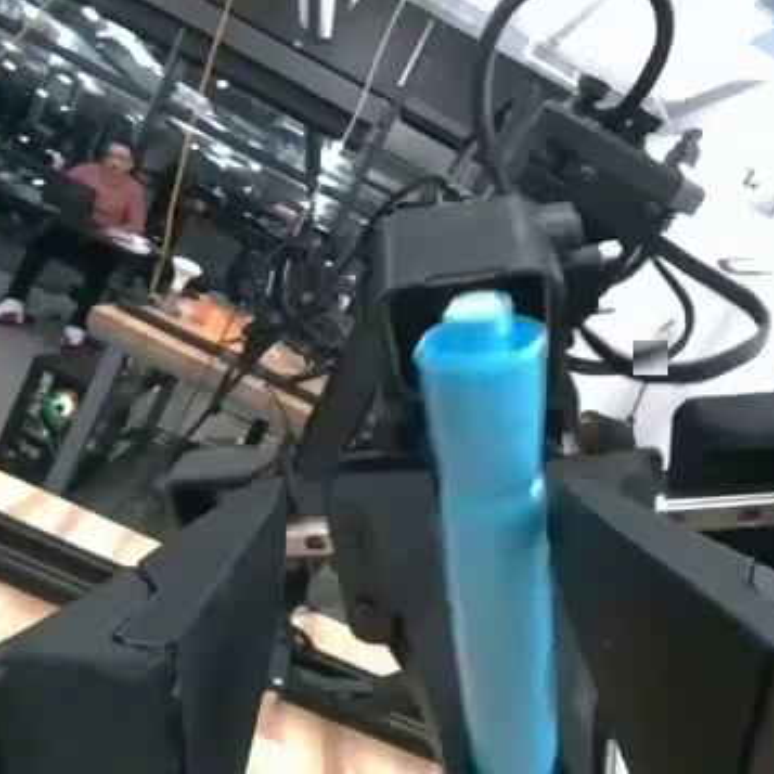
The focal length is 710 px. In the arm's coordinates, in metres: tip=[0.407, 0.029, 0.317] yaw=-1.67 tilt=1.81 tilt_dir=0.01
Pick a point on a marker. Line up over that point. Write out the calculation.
Marker: at (491, 538)
Where the gripper would land: (425, 513)
Offset right in the picture: about 0.010 m
Offset up in the picture: about -0.004 m
Picture right, in the arm's axes = (cos(yaw), sin(yaw)) = (cos(-1.67), sin(-1.67)) = (-0.099, -0.995)
Picture up, in the arm's axes = (-sin(yaw), cos(yaw)) = (0.995, -0.099)
Move = offset right * picture right + offset up * picture up = 0.010 * (-0.099, -0.995) + (-0.004) * (0.995, -0.099) = (-0.005, -0.010) m
Target = tip + move = (0.407, 0.029) + (-0.005, -0.010) = (0.402, 0.019) m
Length of the move = sqrt((-0.005)^2 + (-0.010)^2) = 0.011 m
Lined up to begin with (within 0.02 m)? 0.011 < 0.02, so yes
